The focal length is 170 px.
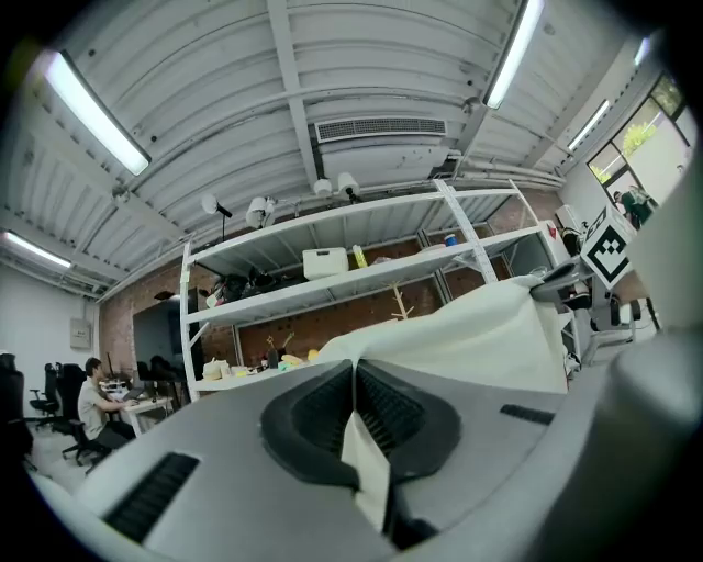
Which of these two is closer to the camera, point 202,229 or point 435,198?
point 435,198

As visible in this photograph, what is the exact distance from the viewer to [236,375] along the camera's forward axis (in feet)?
2.510

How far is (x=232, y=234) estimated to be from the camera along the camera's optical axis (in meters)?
1.699

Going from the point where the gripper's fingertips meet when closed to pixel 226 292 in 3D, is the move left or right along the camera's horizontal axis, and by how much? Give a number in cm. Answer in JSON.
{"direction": "left", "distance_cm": 80.6}

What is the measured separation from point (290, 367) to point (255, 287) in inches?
18.07

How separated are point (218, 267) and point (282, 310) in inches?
25.15

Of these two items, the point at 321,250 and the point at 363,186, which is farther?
the point at 363,186

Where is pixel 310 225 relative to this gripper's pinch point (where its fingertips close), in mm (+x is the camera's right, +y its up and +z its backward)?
(-271, 406, -905)

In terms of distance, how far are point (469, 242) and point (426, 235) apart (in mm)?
690

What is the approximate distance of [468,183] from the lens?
6.074 ft

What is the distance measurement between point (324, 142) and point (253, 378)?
1715 mm

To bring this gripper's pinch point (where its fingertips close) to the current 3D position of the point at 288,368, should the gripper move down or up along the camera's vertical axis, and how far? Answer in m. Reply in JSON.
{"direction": "down", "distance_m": 0.406}

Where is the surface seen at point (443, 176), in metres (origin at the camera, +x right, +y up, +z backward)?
(1.203, 1.374, -1.802)

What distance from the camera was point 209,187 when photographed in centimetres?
133.3

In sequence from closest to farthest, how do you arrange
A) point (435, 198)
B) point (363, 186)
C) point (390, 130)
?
point (435, 198) → point (390, 130) → point (363, 186)

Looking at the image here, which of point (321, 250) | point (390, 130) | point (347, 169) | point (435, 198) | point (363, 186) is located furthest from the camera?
point (363, 186)

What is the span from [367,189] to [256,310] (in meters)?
1.545

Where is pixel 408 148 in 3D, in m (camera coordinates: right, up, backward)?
(0.543, 1.270, -1.300)

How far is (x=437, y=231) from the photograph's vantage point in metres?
1.614

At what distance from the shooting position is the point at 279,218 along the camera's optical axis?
1.745 metres

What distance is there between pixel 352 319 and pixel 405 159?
5.477 feet

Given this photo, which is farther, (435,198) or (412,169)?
(412,169)

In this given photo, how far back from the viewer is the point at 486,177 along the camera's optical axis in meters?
1.683

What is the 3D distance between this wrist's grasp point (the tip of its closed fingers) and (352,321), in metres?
1.337

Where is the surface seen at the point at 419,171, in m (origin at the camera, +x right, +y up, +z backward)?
(0.766, 1.238, -1.608)

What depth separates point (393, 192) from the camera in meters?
1.794

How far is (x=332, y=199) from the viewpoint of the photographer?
1655 mm
